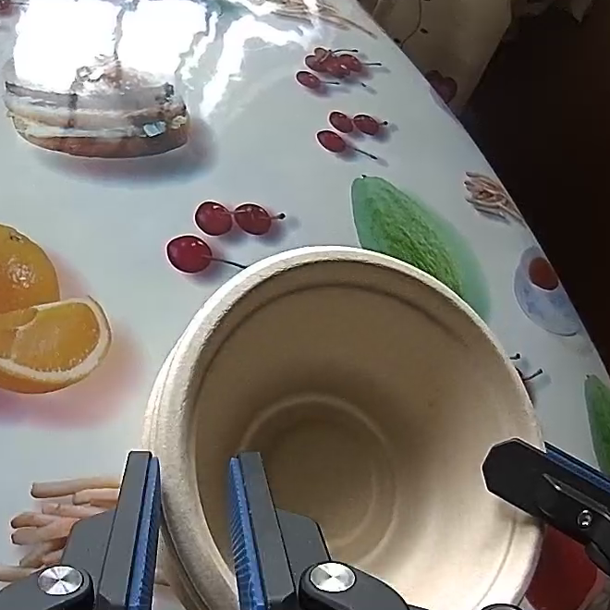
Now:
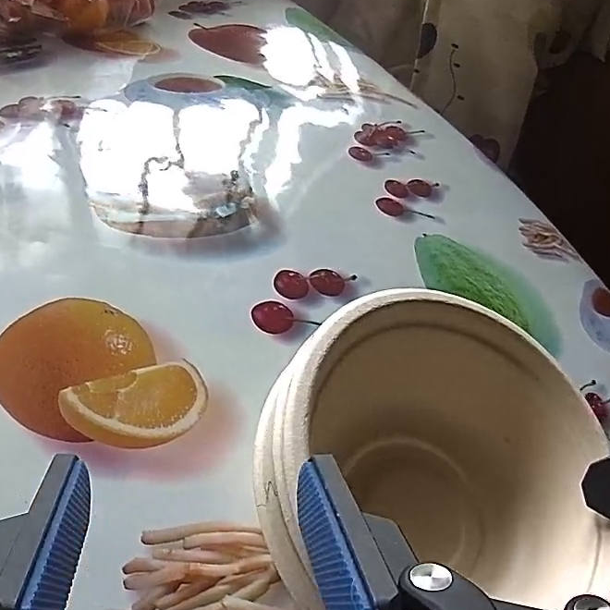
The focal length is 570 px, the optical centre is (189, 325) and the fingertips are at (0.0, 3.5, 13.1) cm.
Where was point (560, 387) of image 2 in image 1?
[489, 357]
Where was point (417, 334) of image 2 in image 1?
[341, 293]
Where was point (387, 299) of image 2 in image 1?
[312, 257]
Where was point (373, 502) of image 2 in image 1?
[280, 462]
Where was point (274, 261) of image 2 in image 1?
[199, 190]
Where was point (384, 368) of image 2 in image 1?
[303, 324]
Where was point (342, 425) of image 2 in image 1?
[253, 380]
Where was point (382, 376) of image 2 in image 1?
[300, 332]
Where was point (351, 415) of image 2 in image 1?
[264, 369]
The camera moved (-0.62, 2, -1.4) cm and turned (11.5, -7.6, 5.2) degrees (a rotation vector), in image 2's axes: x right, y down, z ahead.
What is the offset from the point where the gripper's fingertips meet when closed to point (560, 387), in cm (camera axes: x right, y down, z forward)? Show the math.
In image 1: (489, 357)
Lens distortion: too large to triangulate
Depth ~ 16.4 cm
Right of the camera ~ 12.7 cm
Down from the camera ~ 2.1 cm
Offset = (right, down, depth) - fingertips = (12.7, 2.1, 16.4) - (0.0, 3.5, 13.1) = (12.7, -1.4, 3.3) cm
If I closed now, would that point be between the fingertips? no
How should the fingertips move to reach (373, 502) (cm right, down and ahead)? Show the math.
In image 1: (280, 462)
Lens distortion: too large to triangulate
Depth ~ 18.4 cm
Right of the camera ~ 6.4 cm
Down from the camera ~ 6.2 cm
Offset = (right, down, depth) - fingertips = (6.4, 6.2, 18.4) - (0.0, 3.5, 13.1) = (6.4, 2.7, 5.3) cm
If I closed now, would that point be between the fingertips? no
